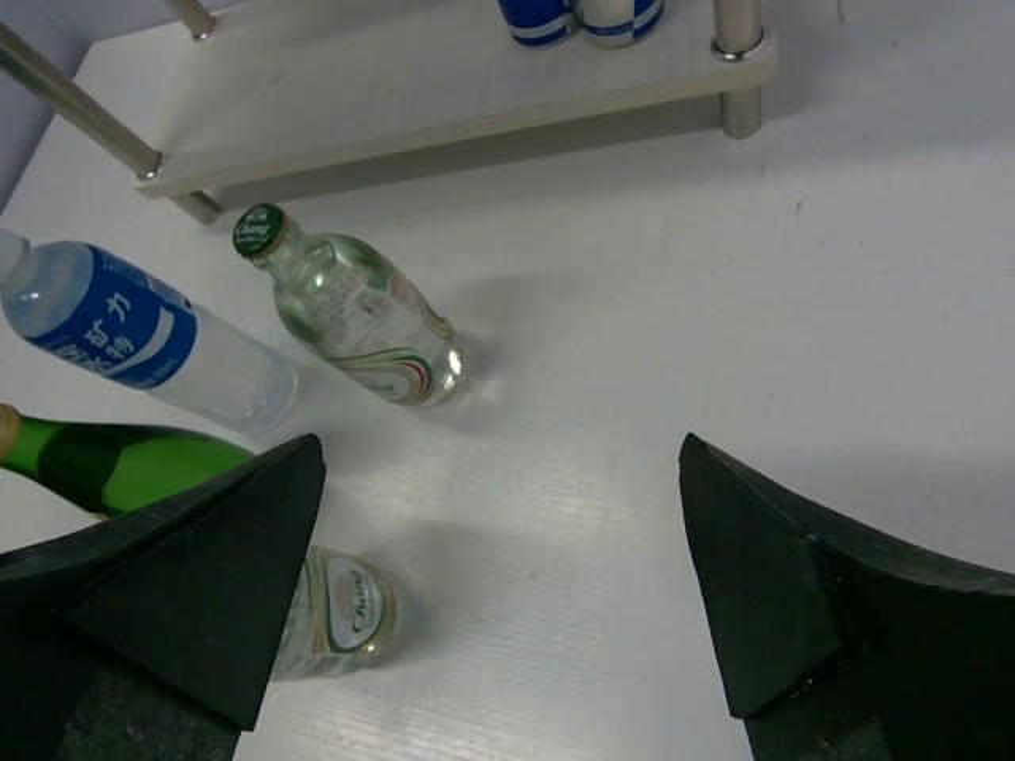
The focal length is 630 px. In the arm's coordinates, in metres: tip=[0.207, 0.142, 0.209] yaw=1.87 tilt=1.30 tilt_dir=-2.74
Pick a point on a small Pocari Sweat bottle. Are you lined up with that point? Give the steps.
Small Pocari Sweat bottle: at (83, 305)
Going straight down, the gripper lands at: (652, 558)
Gap right in the picture ~ -0.248 m
Gap up in the picture ~ 0.114 m
Picture right, in the arm's axes = (cos(yaw), sin(yaw)) = (cos(1.87), sin(1.87)) = (-0.295, 0.956)
Picture up, in the arm's axes = (-sin(yaw), cos(yaw)) = (-0.956, -0.295)
Move = gap right * picture right + gap up * picture up = -0.248 * (-0.295, 0.956) + 0.114 * (-0.956, -0.295) = (-0.036, -0.271) m
Target = tip + move = (0.207, 0.142) + (-0.036, -0.271) = (0.171, -0.129) m
Length of the move = sqrt((-0.036)**2 + (-0.271)**2) = 0.273 m
Lined up (within 0.02 m)? 0.273 >= 0.02, so no
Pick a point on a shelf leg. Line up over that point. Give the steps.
Shelf leg: at (746, 27)
Going straight down, the gripper lands at: (652, 558)
Gap right in the picture ~ 0.087 m
Gap up in the picture ~ 0.265 m
Picture right, in the arm's axes = (cos(yaw), sin(yaw)) = (cos(1.87), sin(1.87)) = (-0.295, 0.956)
Picture up, in the arm's axes = (-sin(yaw), cos(yaw)) = (-0.956, -0.295)
Move = gap right * picture right + gap up * picture up = 0.087 * (-0.295, 0.956) + 0.265 * (-0.956, -0.295) = (-0.279, 0.005) m
Target = tip + move = (0.207, 0.142) + (-0.279, 0.005) = (-0.072, 0.147) m
Length of the move = sqrt((-0.279)**2 + 0.005**2) = 0.279 m
Lined up to begin with (within 0.02 m)? 0.279 >= 0.02, so no
